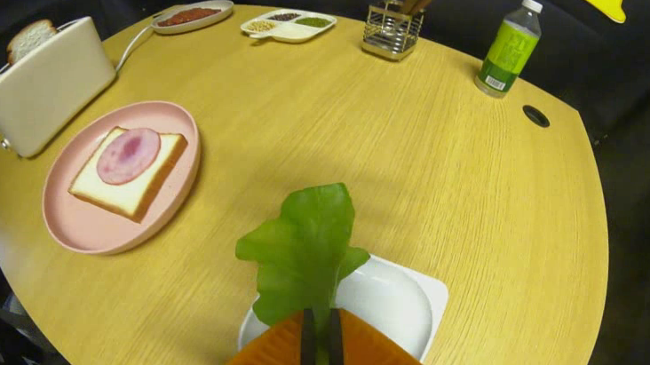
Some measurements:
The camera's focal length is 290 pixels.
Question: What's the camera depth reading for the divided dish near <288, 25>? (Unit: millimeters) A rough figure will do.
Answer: around 466 mm

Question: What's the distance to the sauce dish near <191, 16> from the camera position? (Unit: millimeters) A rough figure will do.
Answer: around 525 mm

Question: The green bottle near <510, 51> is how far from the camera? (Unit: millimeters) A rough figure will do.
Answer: around 319 mm

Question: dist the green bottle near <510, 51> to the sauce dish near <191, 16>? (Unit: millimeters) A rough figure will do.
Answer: around 654 mm

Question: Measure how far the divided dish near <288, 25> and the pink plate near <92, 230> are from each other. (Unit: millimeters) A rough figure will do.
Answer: around 487 mm

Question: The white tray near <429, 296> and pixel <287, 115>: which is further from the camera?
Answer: pixel <287, 115>

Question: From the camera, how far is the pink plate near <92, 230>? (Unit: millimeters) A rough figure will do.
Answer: around 206 mm

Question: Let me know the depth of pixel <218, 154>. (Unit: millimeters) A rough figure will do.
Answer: around 281 mm

